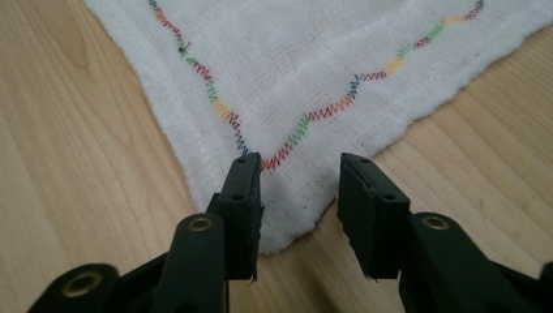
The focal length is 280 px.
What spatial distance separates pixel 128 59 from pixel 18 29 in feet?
0.20

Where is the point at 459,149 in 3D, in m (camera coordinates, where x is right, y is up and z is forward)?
(0.079, 0.003, 0.121)

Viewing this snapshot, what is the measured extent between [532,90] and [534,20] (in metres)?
0.05

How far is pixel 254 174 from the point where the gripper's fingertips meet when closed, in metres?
0.03

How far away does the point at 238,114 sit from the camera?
0.13 m

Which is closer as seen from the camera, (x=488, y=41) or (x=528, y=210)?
(x=528, y=210)

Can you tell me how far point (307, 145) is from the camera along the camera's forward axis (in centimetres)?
12.1

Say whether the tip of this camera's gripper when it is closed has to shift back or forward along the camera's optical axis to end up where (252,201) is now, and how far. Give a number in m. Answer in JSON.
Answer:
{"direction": "back", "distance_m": 0.038}

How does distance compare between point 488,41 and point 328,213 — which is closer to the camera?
point 328,213

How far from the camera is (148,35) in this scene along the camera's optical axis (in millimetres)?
141

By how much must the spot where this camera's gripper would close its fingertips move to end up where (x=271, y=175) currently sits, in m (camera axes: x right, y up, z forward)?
(-0.010, 0.001, 0.003)

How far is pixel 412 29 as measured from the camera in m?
0.15

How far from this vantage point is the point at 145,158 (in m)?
0.12

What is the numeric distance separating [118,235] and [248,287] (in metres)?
0.05

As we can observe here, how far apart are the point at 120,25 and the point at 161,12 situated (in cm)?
2.2

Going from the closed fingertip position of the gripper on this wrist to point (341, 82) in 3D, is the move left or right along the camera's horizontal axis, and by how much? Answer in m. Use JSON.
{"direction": "right", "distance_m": 0.022}

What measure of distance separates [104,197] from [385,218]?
10.4 cm

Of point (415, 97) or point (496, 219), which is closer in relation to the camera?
point (496, 219)

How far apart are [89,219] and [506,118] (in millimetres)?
182

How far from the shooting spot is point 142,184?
0.373 ft

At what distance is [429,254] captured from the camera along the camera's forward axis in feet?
0.19

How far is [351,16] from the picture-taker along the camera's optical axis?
0.15m

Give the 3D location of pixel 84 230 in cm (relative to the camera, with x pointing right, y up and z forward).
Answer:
(-7.3, -2.8, 10.7)

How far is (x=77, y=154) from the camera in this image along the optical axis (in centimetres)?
11.8

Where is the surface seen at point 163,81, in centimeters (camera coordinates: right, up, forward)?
(-5.2, 3.5, 13.2)
